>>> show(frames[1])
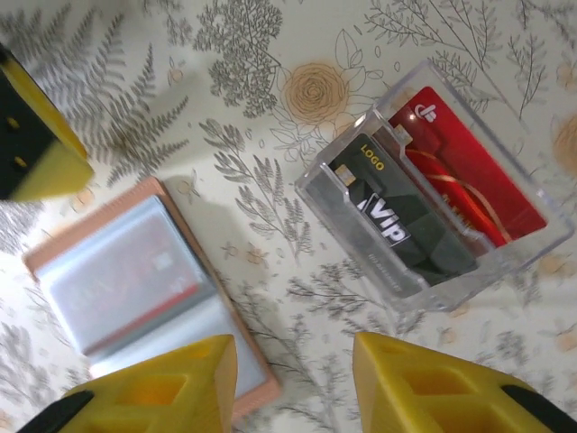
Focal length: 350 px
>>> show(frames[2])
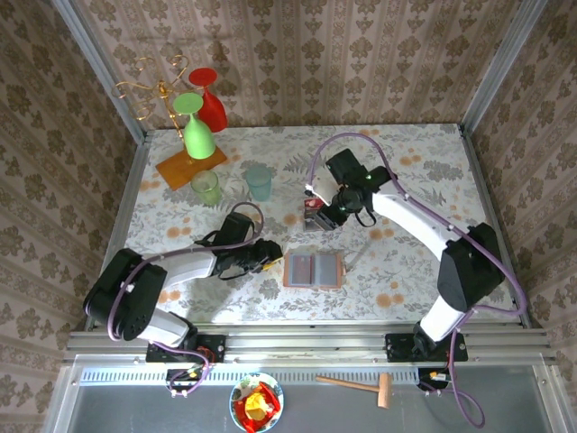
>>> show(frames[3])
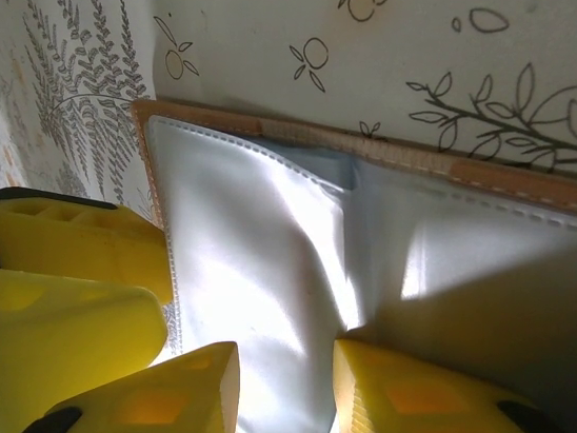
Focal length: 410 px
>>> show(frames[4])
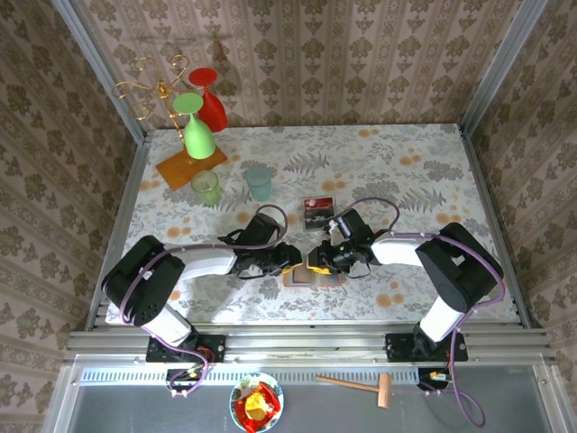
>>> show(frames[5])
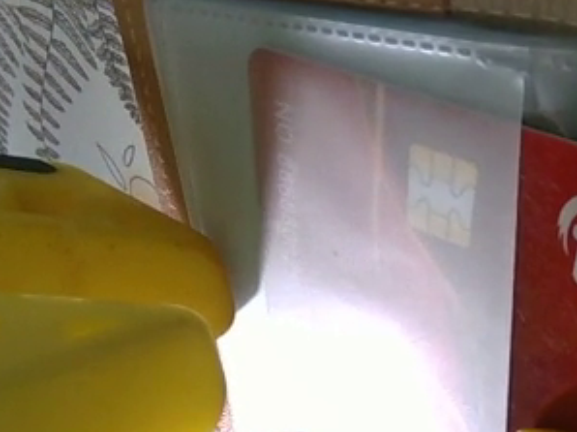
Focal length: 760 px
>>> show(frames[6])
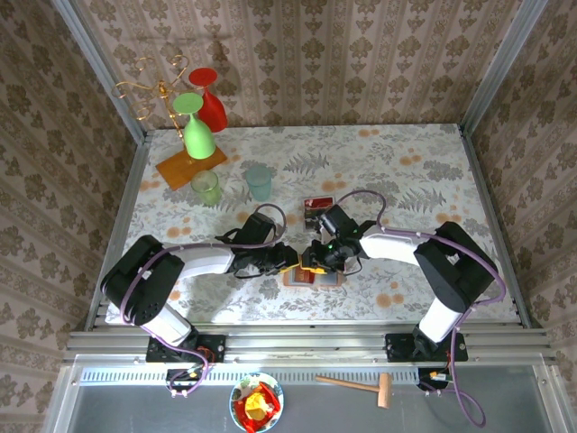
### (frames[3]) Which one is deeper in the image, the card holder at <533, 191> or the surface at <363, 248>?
the surface at <363, 248>

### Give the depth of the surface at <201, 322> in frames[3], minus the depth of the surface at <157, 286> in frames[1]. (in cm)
-8 cm

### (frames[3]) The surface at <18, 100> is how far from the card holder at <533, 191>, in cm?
30 cm

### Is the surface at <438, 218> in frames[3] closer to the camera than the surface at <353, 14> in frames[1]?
yes

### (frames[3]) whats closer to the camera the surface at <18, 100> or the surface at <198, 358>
the surface at <198, 358>

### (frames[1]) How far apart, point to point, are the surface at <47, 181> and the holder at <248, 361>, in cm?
15 cm

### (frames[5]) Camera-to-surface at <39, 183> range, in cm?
13 cm

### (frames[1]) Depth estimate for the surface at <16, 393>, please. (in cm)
23 cm

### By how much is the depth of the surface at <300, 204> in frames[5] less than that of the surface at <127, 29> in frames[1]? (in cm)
12 cm

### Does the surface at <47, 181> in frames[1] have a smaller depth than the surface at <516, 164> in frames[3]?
no

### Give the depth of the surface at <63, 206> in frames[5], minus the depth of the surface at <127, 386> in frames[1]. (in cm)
6 cm

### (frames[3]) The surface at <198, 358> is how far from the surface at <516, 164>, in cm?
7 cm

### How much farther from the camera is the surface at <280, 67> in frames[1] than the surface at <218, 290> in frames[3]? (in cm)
10 cm

